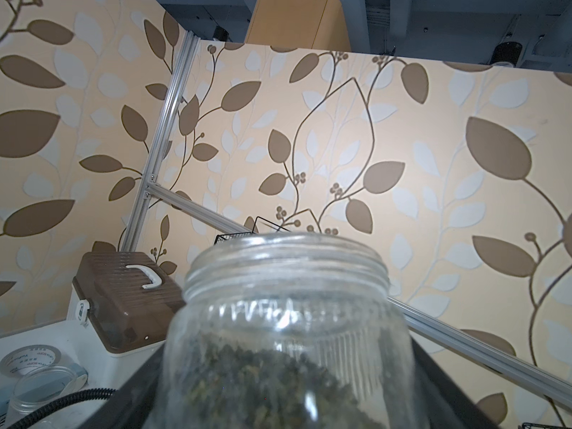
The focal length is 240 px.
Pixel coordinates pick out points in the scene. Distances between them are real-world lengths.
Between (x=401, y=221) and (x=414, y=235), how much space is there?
3.9 cm

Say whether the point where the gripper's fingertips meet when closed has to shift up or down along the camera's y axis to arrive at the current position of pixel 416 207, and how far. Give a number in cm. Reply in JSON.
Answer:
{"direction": "up", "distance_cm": 6.4}

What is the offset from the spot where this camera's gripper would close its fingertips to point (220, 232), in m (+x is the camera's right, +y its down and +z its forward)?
(-0.205, 0.003, 0.663)

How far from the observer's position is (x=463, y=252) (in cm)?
50.7

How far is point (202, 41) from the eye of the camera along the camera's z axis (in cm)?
86.6

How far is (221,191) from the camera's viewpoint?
775 mm

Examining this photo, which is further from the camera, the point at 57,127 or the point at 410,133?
the point at 57,127

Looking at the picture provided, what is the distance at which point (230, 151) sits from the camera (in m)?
0.773

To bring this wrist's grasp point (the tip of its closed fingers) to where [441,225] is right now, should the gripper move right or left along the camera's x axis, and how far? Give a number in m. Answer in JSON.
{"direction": "right", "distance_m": 0.337}

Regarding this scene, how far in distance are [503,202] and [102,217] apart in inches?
43.82

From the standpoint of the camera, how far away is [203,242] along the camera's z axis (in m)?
0.786

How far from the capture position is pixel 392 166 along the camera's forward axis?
1.869 feet

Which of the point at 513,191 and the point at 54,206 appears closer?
the point at 513,191

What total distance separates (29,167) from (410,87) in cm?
98.2

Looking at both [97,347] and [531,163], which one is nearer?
[531,163]

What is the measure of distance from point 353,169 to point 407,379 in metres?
0.572

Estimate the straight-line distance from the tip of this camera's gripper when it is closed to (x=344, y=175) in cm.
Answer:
55.9

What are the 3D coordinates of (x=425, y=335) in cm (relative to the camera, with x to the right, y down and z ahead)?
(30.0, 24.1, 52.3)

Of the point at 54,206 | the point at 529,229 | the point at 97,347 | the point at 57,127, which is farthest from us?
the point at 54,206

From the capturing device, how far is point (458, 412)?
0.061 m

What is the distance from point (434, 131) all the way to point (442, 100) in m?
0.067

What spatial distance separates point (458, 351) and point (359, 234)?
0.294 m

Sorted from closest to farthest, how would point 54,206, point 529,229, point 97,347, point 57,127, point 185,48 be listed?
point 529,229, point 97,347, point 57,127, point 54,206, point 185,48

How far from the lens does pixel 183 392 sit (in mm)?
67

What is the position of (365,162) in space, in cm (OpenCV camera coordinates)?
(19.7, -12.0, 59.7)

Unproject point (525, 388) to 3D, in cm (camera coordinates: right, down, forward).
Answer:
(44.9, 30.6, 46.0)

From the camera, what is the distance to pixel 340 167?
0.621 m
